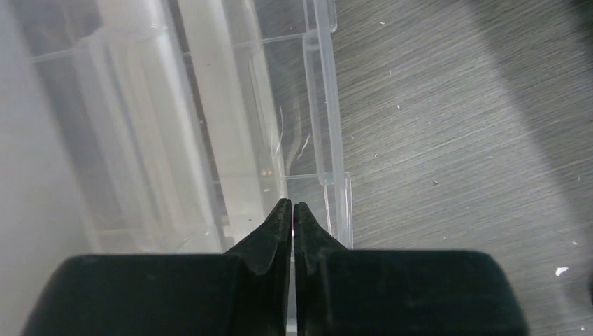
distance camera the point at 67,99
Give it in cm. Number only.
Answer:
27.9
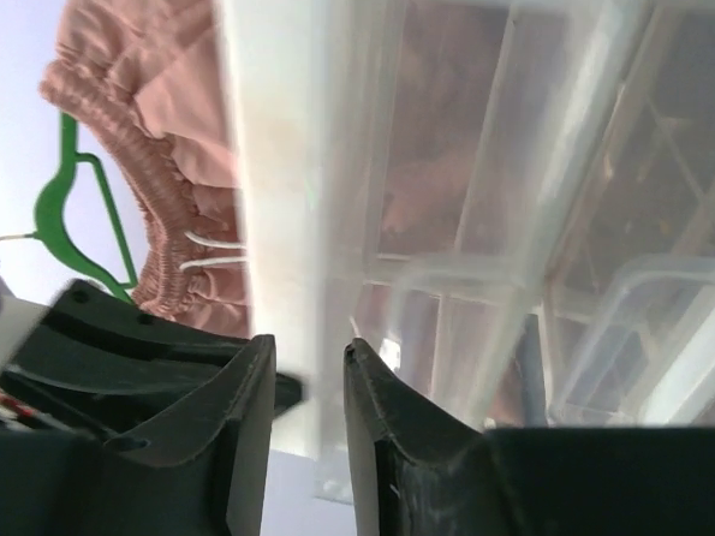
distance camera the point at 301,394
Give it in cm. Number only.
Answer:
21.6
